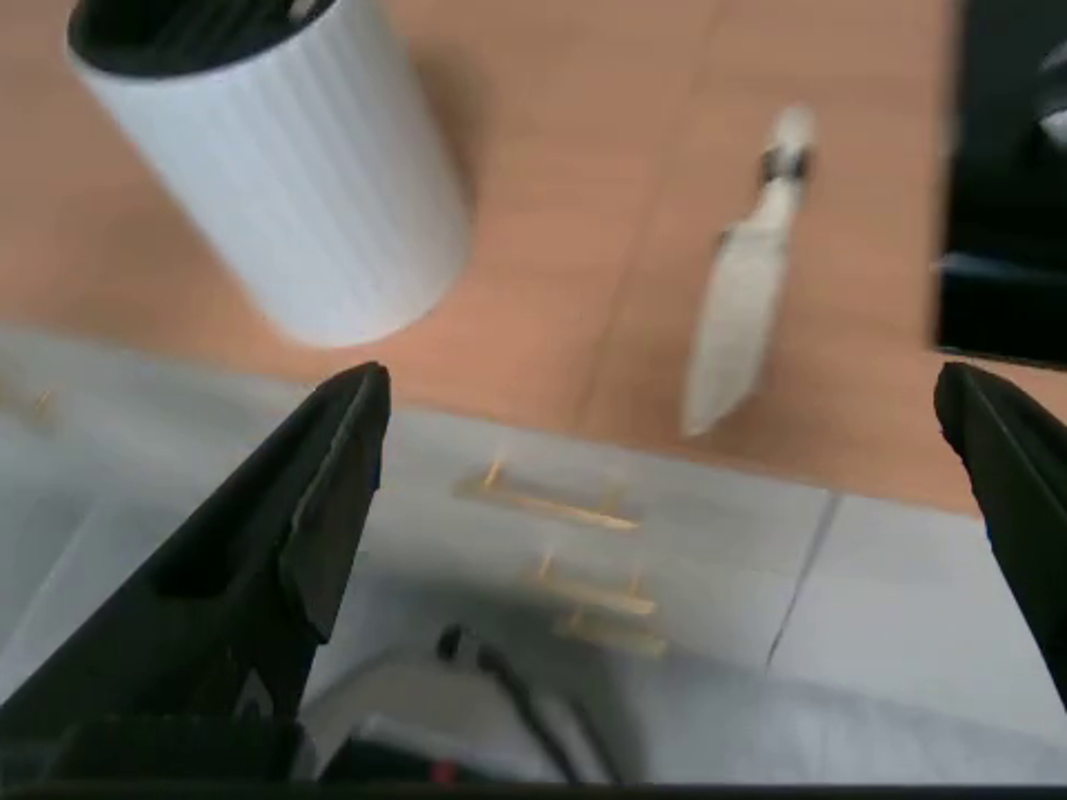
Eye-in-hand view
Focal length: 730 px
Edge to edge, how wide is the knife?
1. 88 mm 2. 47 mm 3. 309 mm 4. 165 mm
=> 2. 47 mm
Tell which is farther away: the holder or the knife.
1. the holder 2. the knife
=> 2. the knife
